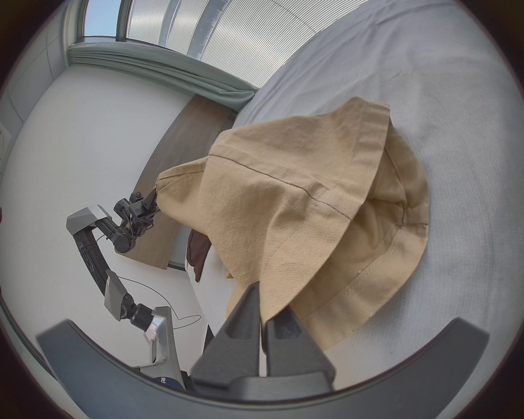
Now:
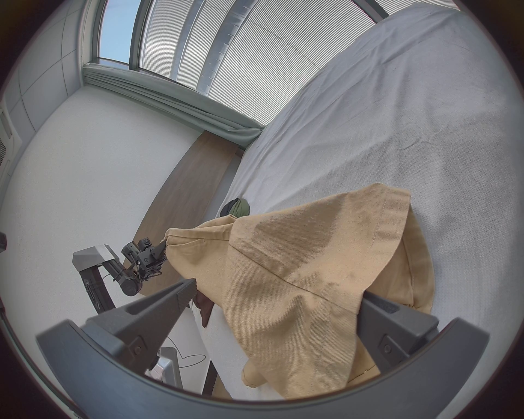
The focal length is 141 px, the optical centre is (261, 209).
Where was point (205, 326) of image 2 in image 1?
[198, 281]
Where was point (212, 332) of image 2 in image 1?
[204, 283]
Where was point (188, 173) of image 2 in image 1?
[180, 137]
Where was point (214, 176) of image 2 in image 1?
[206, 140]
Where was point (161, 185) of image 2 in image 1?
[152, 151]
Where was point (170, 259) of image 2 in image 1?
[160, 205]
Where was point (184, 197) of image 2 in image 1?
[176, 161]
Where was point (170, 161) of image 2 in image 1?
[161, 127]
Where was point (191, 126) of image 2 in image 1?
[181, 91]
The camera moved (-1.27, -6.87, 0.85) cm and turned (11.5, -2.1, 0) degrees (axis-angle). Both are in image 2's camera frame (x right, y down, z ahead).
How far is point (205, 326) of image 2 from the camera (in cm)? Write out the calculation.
Match in image 1: (198, 281)
Lens distortion: too large to triangulate
Depth ≈ 38.7 cm
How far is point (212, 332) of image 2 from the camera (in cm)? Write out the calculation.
Match in image 1: (204, 283)
Lens distortion: too large to triangulate
Depth ≈ 33.7 cm
